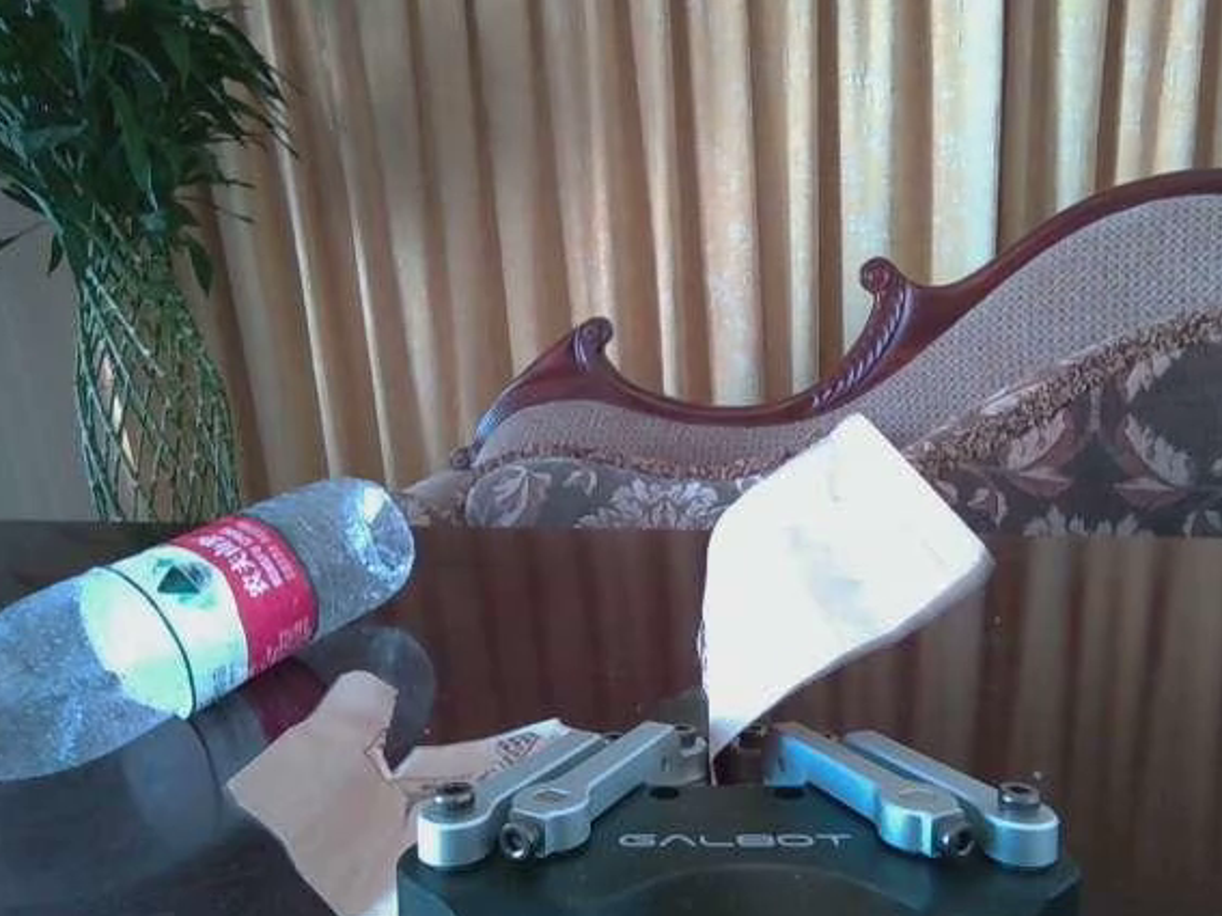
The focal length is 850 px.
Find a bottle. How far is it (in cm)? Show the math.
Position in the image: (141, 641)
Edge pixels: (152, 547), (216, 698)
Apparent size = √((216 - 152)² + (698 - 547)²) = 164 px
Actual size ≈ 6.0 cm
Distance from the camera = focal length × actual size / apparent size = 850 × 6.0 / 164 = 31.1 cm
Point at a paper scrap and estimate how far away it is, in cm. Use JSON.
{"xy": [322, 787], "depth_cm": 25.7}
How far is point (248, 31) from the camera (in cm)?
223.3
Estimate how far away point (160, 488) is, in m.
1.926
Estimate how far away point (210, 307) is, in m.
2.431
